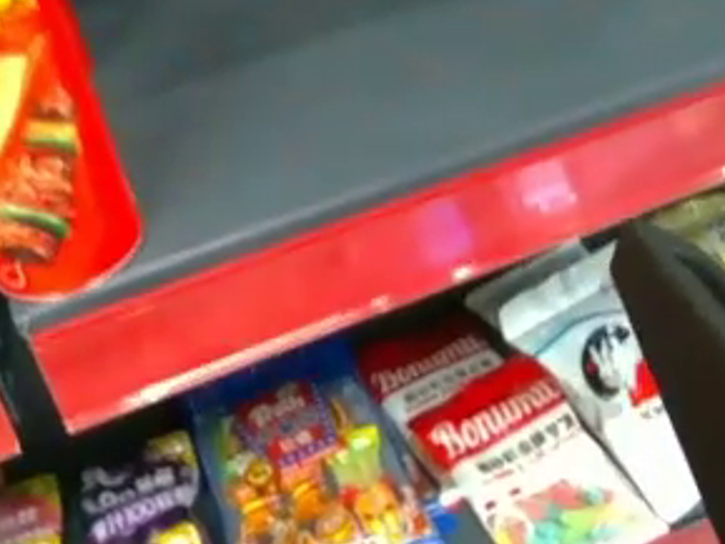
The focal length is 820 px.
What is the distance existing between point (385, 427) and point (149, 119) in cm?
41.1

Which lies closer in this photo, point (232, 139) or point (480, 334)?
point (232, 139)

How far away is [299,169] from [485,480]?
1.306 feet

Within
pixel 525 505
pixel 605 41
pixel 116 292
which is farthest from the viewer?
pixel 525 505

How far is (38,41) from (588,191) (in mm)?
217

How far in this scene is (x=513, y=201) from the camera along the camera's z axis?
333 millimetres

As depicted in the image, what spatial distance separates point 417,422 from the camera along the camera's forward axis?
0.696m

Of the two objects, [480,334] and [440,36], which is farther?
[480,334]

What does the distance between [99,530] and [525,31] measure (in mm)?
518

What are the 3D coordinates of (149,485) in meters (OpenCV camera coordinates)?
(-0.185, 0.187, 0.689)

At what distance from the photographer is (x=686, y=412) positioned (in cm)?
11.4

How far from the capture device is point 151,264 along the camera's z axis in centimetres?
30.1

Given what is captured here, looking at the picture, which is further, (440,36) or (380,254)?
(440,36)

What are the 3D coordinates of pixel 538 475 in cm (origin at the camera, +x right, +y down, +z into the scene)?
(13.4, 16.0, 66.1)

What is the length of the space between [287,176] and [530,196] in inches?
3.79

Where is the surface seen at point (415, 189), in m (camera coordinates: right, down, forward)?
(0.019, -0.031, 0.321)

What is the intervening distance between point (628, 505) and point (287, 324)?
0.441 metres

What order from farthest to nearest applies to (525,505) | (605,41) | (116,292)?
(525,505) → (605,41) → (116,292)

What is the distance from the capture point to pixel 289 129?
0.366 meters

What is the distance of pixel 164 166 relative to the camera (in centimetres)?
35.5

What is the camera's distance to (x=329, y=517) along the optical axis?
25.21 inches

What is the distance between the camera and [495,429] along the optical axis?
2.227 ft

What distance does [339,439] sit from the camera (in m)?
0.690
